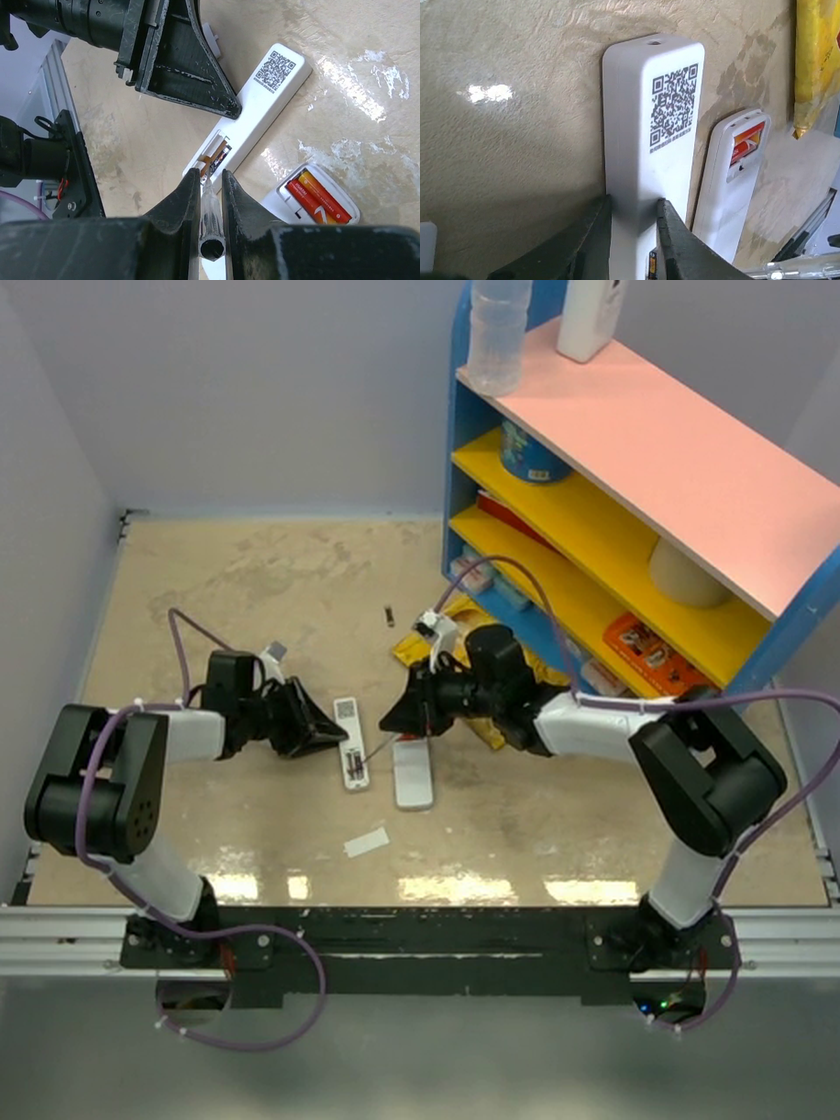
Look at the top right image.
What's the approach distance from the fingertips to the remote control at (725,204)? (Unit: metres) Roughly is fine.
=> ~0.04 metres
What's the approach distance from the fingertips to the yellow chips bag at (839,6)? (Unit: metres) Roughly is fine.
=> ~0.15 metres
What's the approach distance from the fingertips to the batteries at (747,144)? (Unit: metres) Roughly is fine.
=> ~0.07 metres
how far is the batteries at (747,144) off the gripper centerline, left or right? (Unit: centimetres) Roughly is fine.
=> Right 7 centimetres
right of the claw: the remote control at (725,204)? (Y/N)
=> Y
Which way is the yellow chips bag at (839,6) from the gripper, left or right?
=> Right
